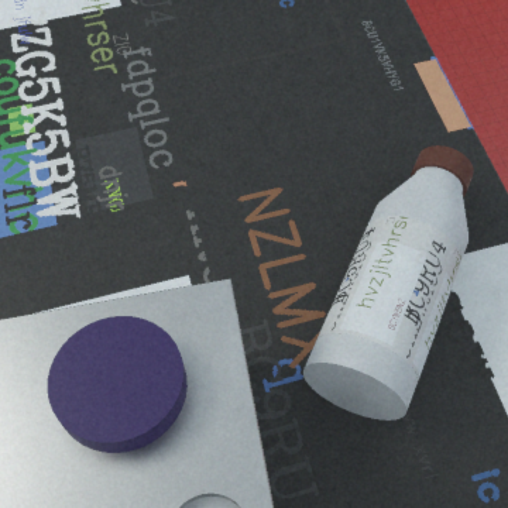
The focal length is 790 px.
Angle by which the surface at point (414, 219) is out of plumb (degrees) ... 85
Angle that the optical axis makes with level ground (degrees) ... 58
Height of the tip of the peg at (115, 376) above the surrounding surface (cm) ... 1.2
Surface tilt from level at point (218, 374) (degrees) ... 0
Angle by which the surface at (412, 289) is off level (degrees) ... 22
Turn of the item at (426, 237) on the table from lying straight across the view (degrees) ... 66
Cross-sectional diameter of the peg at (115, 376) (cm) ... 4.9
